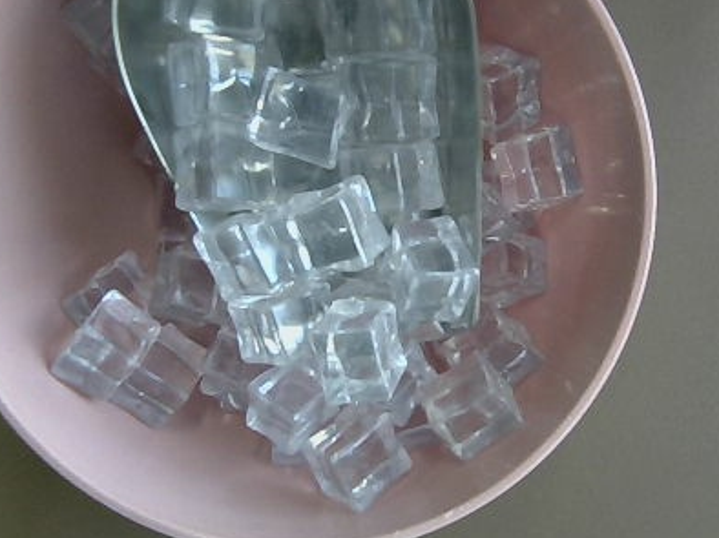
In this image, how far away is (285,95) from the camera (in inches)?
9.50

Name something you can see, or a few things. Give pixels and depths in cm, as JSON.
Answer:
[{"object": "ice cubes", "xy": [322, 287], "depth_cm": 24.5}]

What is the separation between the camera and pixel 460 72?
0.225 m

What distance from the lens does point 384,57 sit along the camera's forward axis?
23.9cm

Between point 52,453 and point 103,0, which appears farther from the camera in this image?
point 103,0

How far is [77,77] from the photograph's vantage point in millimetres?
280

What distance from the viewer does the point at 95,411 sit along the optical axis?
26.9 centimetres

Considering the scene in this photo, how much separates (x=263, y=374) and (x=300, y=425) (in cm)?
1.9

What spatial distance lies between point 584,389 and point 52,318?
168 millimetres

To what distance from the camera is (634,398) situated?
1.090 feet

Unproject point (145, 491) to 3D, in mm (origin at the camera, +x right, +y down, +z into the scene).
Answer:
(-62, 65, 250)

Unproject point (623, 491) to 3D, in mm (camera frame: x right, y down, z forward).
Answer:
(107, 90, 335)

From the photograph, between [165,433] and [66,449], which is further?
[165,433]

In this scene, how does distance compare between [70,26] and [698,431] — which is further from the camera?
[698,431]

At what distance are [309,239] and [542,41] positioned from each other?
0.098m

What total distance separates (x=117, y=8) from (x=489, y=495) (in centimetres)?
16.8

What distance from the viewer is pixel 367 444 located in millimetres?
258

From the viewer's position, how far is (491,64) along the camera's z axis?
276mm
